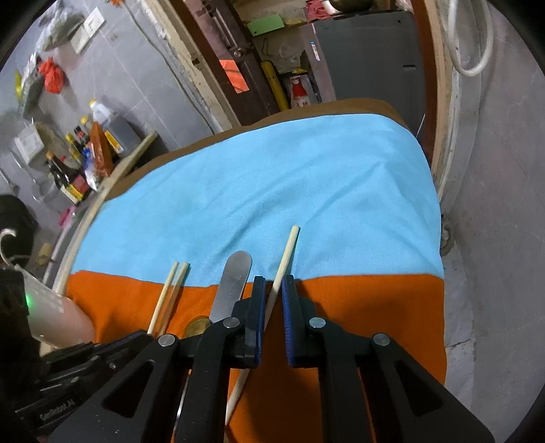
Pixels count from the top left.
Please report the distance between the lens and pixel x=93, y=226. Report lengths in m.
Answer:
Approximately 0.283 m
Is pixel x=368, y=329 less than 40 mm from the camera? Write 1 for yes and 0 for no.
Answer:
0
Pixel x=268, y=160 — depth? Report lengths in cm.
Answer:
Approximately 17.6 cm
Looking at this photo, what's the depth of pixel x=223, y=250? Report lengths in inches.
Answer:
Approximately 6.1 in
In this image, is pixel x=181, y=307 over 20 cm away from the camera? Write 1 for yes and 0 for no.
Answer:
0
